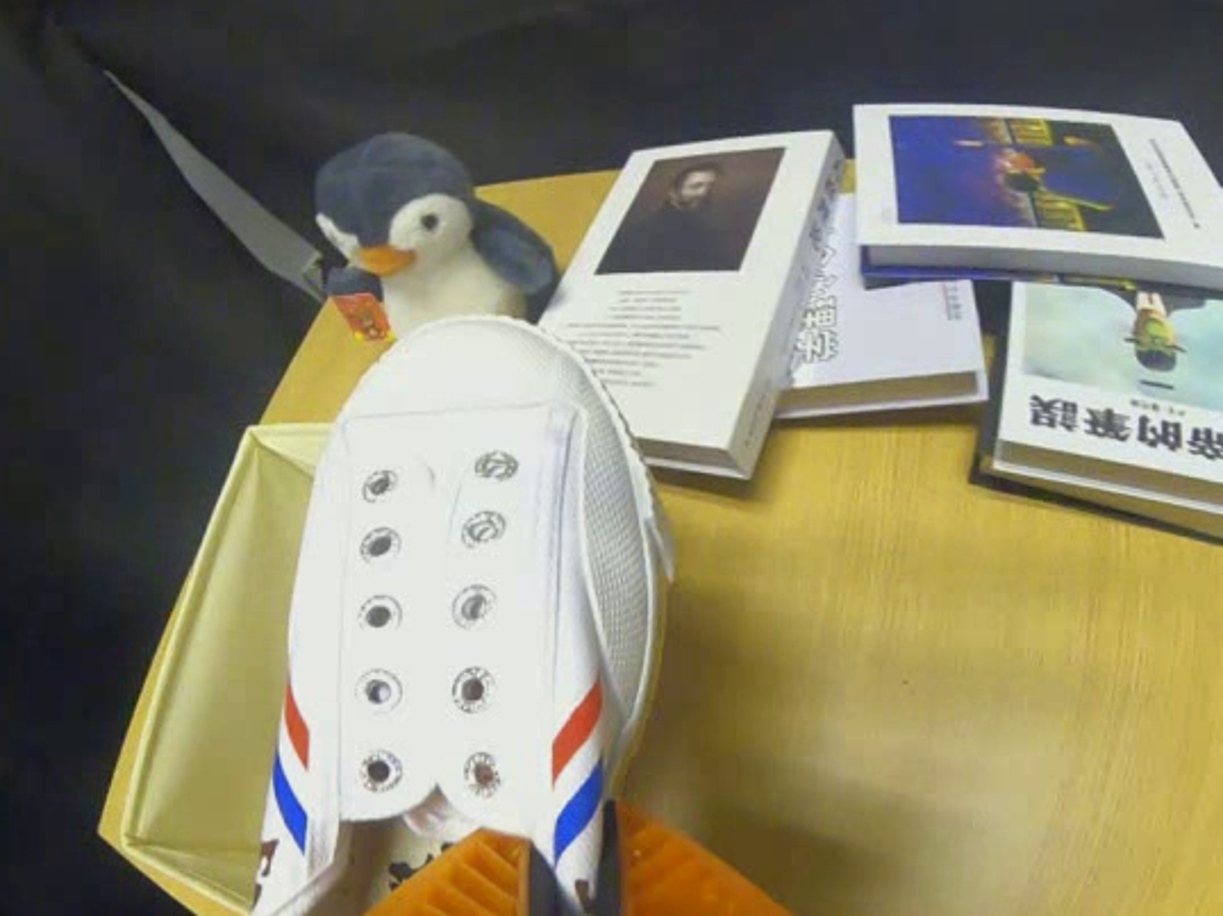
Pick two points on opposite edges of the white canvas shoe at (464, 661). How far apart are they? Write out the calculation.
Actual size ≈ 7.2 cm
Opposite edges: (290, 633), (649, 691)
Apparent size = √((649 − 290)² + (691 − 633)²) = 364 px
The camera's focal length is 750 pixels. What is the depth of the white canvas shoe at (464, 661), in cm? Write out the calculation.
Distance from the camera = focal length × actual size ÷ apparent size = 750 × 7.2 ÷ 364 = 14.8 cm
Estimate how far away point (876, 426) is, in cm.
41.8
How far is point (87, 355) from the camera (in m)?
0.776
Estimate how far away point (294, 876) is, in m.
0.118
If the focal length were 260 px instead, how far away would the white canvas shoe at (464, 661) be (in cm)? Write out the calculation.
Distance from the camera = focal length × actual size ÷ apparent size = 260 × 7.2 ÷ 364 = 5.1 cm
